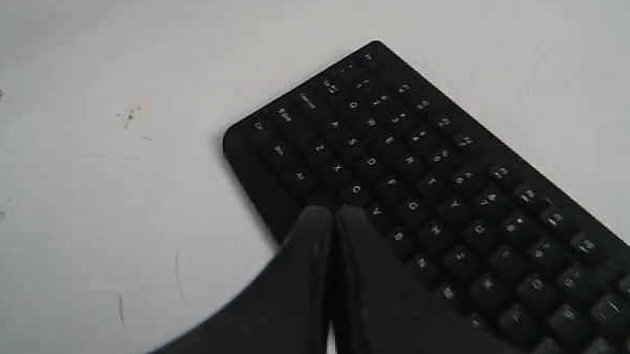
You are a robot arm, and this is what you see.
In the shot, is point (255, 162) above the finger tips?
Yes.
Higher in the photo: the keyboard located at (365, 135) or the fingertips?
In the photo, the keyboard located at (365, 135) appears higher than the fingertips.
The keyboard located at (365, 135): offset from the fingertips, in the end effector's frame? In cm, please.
Shift 2.6 cm right, 4.7 cm down and 20.5 cm forward.
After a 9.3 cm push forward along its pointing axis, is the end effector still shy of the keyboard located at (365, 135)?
yes
